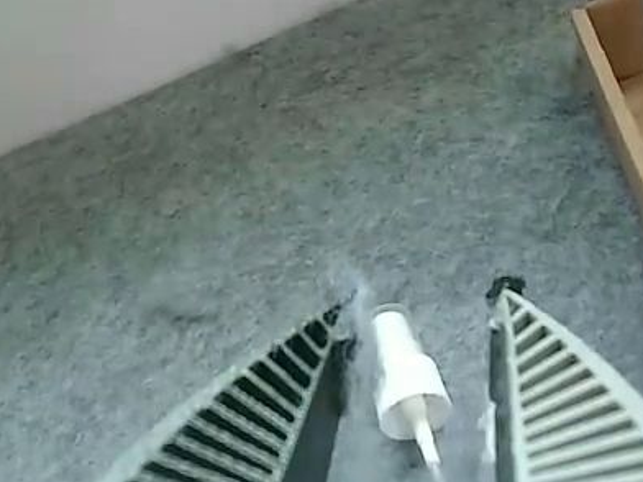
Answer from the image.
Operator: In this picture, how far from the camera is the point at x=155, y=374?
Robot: 0.295 meters
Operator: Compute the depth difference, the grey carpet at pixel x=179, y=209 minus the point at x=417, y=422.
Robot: 0.135 meters
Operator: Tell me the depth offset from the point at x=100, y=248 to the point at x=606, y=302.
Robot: -0.125 meters
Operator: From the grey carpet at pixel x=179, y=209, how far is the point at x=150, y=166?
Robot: 0.046 meters
